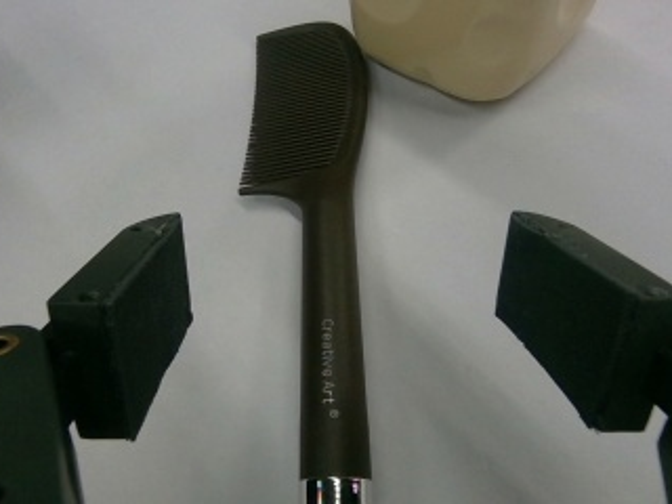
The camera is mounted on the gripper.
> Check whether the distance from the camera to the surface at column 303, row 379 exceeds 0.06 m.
yes
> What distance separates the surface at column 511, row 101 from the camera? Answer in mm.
approximately 192 mm
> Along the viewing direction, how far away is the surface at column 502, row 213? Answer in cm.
approximately 17 cm
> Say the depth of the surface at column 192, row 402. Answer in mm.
approximately 146 mm
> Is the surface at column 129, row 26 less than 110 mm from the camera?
no
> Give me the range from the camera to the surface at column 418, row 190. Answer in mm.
approximately 176 mm
